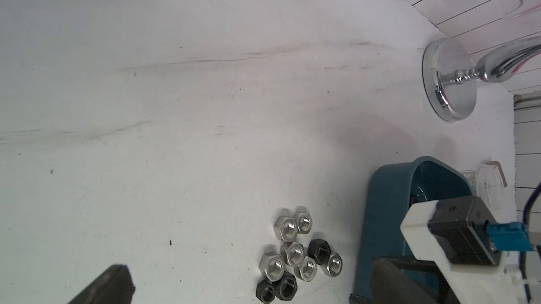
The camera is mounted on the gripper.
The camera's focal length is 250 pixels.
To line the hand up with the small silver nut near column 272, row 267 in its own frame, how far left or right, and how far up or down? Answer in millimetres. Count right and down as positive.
+35, +161
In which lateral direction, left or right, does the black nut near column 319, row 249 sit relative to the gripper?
right
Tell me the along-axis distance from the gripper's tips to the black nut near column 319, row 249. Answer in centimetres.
14.9
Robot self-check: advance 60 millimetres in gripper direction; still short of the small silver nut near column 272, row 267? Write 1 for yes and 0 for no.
1
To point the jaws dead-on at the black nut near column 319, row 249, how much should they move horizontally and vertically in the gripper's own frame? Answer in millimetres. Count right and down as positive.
+96, +172
